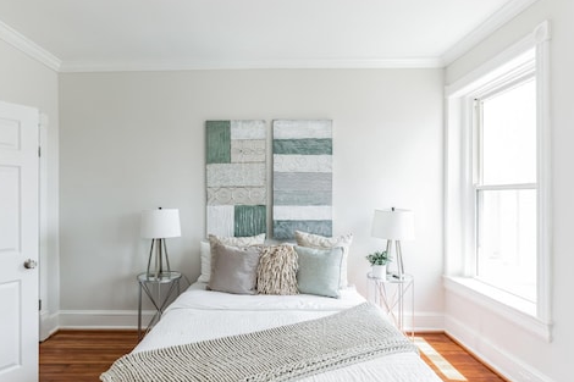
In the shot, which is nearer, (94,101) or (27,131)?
(27,131)

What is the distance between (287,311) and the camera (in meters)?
2.64

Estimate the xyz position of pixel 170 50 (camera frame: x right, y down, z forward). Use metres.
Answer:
(-1.10, -1.31, 3.39)

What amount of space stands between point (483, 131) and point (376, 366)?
2626 millimetres

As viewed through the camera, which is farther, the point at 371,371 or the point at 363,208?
the point at 363,208

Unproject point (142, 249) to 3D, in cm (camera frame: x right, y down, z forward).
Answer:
(-147, 60, 363)

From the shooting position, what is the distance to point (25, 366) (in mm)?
2492

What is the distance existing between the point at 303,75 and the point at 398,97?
0.97m

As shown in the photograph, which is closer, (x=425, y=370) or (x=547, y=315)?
(x=425, y=370)

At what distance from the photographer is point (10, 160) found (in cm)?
243

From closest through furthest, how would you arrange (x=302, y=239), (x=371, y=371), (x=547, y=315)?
(x=371, y=371), (x=547, y=315), (x=302, y=239)

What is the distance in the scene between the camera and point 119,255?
362cm

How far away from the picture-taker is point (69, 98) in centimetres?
362

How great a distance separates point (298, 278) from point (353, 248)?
85 centimetres

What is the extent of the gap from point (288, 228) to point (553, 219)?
206cm

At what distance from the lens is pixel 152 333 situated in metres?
2.18

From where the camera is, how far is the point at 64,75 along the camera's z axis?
3.62 m

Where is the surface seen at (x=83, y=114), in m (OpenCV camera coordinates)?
(-2.08, -0.79, 3.62)

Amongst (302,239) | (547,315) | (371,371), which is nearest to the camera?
(371,371)

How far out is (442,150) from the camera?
3.78 metres

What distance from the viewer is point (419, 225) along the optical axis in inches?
149

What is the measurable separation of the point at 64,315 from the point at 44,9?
2852mm

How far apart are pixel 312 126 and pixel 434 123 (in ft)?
3.97
